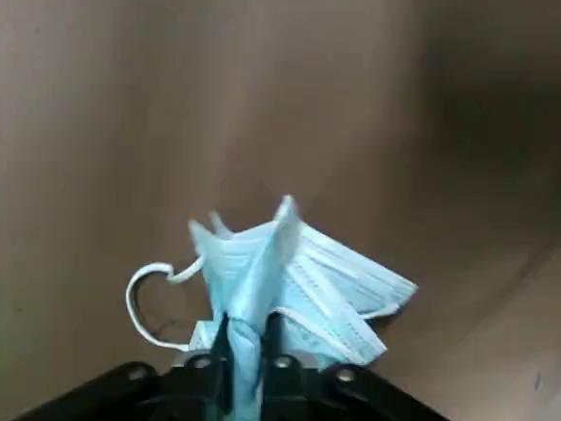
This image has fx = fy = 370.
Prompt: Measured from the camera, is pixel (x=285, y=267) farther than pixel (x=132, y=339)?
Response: nope

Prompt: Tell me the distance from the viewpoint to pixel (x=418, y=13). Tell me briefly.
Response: Pixel (x=418, y=13) is at a depth of 14.9 centimeters.

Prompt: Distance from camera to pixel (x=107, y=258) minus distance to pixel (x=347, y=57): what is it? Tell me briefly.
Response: The additional distance from the camera to pixel (x=107, y=258), beyond pixel (x=347, y=57), is 3.8 centimeters.

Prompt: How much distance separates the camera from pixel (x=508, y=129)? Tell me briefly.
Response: Pixel (x=508, y=129) appears at a camera distance of 16.0 centimeters.

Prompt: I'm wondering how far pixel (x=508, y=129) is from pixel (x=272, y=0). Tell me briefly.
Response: Straight-line distance, pixel (x=272, y=0) to pixel (x=508, y=129): 11.3 centimeters.

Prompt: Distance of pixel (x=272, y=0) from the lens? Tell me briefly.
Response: The distance from the camera to pixel (x=272, y=0) is 15.1 centimeters.

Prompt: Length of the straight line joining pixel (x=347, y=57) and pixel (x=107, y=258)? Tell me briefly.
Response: In the real scene, pixel (x=347, y=57) and pixel (x=107, y=258) are separated by 15.3 centimeters, point to point.

